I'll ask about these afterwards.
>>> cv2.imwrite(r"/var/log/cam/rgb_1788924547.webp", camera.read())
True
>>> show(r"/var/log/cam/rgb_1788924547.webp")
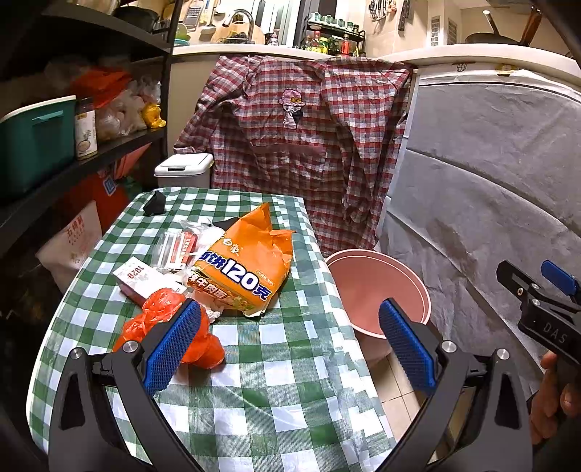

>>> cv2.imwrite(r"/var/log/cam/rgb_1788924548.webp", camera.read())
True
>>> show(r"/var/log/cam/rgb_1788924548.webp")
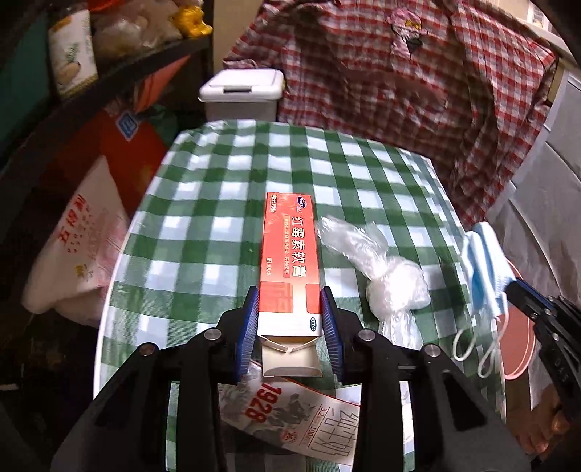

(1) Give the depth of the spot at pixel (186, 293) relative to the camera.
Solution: 18 cm
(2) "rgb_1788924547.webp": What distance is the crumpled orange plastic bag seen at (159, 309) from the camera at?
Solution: 17 cm
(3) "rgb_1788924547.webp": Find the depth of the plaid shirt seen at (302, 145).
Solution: 76 cm
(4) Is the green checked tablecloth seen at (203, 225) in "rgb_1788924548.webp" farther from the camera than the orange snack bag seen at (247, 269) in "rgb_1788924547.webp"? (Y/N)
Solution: N
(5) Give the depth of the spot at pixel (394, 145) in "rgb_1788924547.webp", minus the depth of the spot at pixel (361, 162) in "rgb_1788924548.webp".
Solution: 25 cm
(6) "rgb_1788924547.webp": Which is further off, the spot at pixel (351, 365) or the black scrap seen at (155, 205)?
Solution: the black scrap seen at (155, 205)
